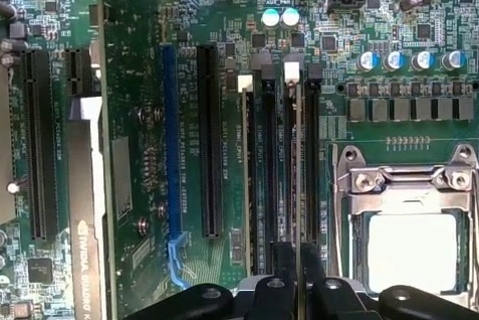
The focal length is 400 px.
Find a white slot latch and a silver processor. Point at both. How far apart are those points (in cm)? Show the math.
White slot latch: pixel (290, 71), depth ≈ 17.1 cm
Silver processor: pixel (411, 253), depth ≈ 18.9 cm
Difference in the image plane ≈ 10.3 cm
Depth difference = 18.9 − 17.1 = 1.8 cm
Straight-line distance = √(difference in the image plane² + depth difference²) = √(10.3² + 1.8²) = 10.5 cm
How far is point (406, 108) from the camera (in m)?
0.185
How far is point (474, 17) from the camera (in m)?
0.190
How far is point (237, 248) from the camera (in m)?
0.195
